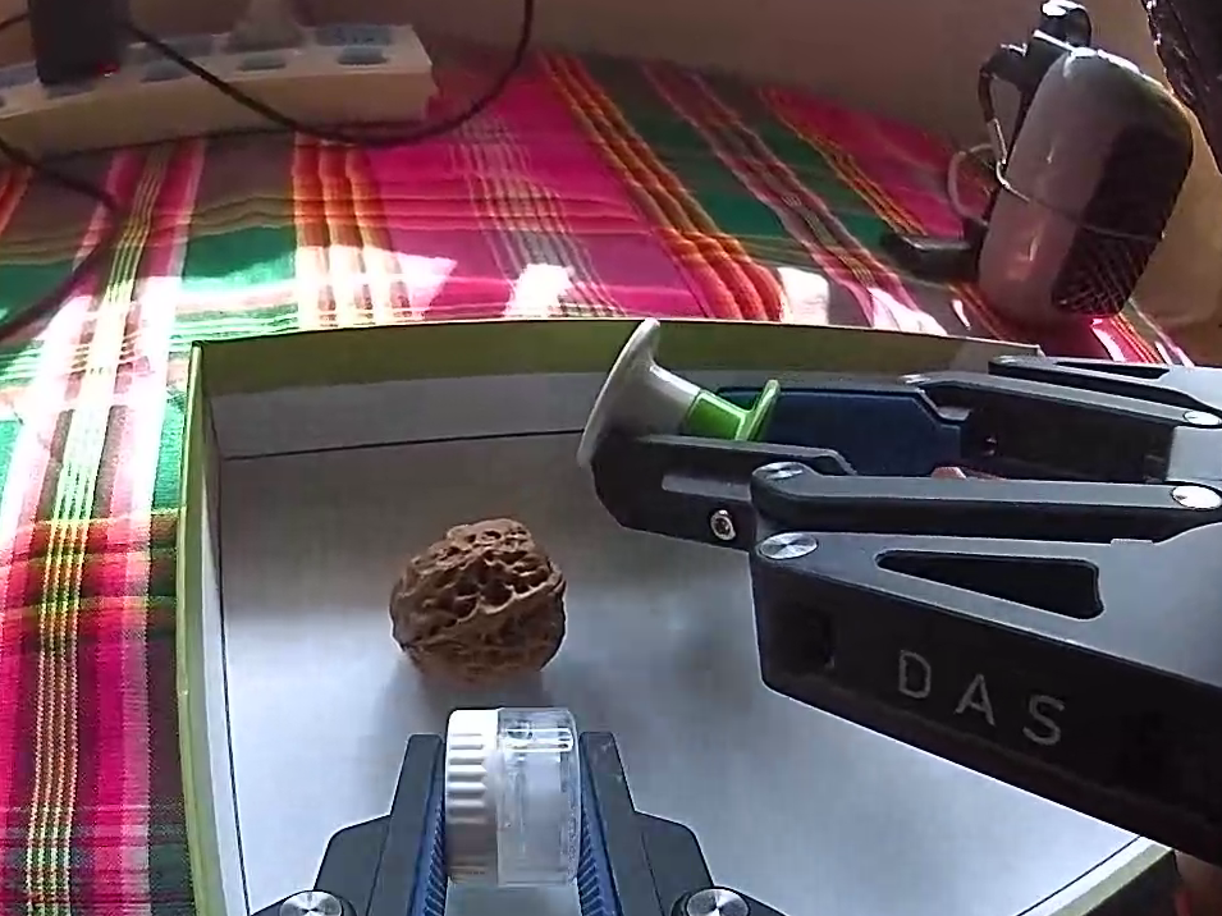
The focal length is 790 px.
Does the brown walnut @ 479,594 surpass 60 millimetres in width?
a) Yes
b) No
b
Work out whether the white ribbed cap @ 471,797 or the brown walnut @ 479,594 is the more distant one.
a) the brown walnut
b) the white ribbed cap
a
